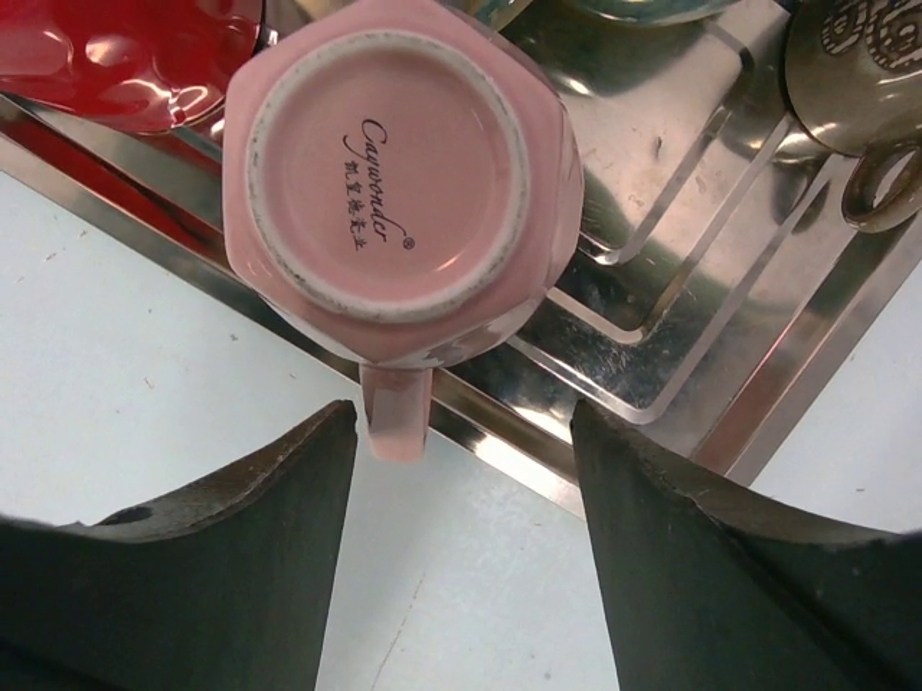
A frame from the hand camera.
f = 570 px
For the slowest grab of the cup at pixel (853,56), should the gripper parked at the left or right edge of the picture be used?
Left
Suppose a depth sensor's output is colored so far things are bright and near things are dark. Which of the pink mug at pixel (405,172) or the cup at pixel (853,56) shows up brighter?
The cup
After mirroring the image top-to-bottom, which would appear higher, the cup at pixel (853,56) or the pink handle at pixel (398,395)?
The pink handle
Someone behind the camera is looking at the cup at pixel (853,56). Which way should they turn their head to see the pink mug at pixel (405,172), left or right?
Left
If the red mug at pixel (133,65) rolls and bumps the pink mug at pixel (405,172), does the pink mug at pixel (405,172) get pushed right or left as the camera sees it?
Right
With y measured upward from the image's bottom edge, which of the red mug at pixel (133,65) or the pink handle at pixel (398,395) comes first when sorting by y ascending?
The pink handle
